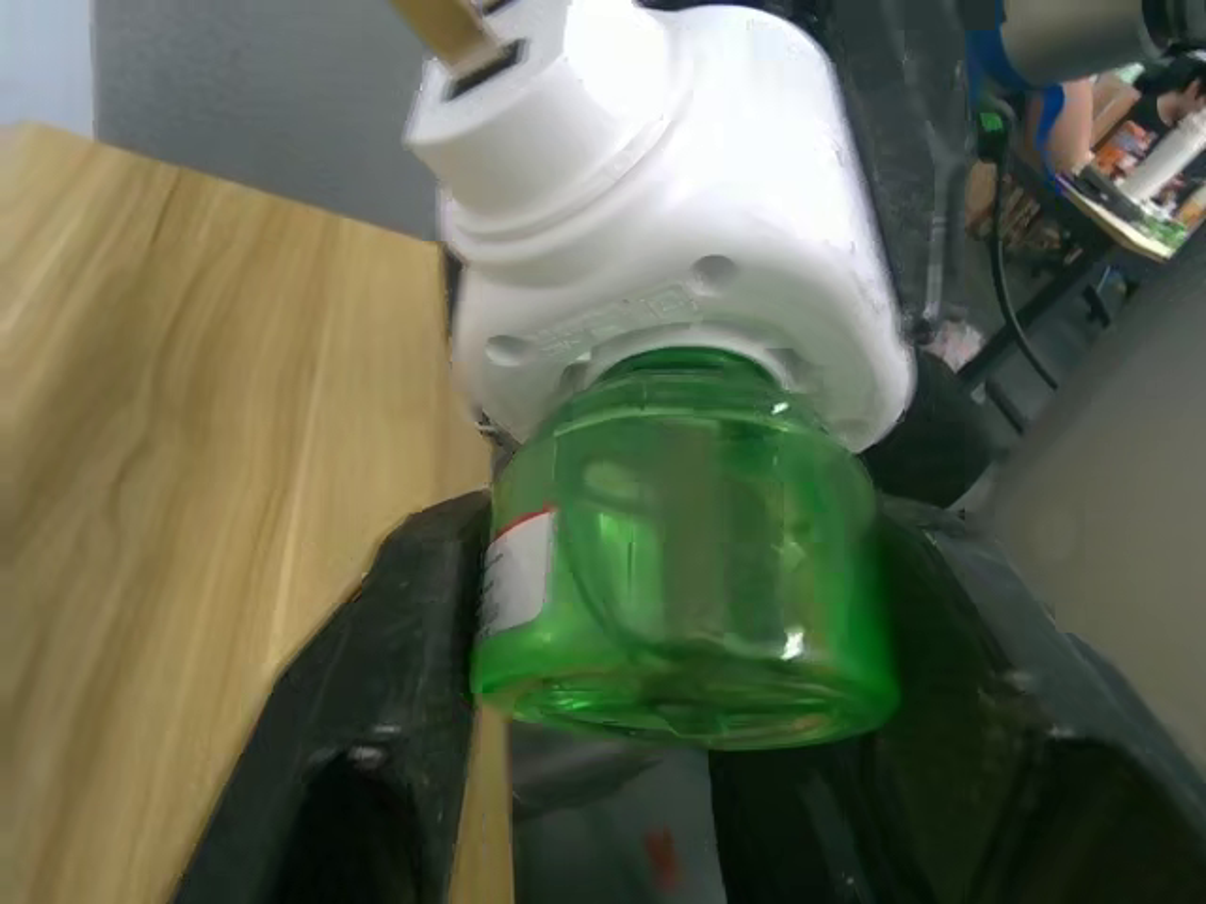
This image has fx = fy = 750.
- Determine whether the green bottle is wider than 2.3 inches.
- No
- Work out how far the green bottle is from the camera's viewpoint. Answer in inches.
- 2.5 inches
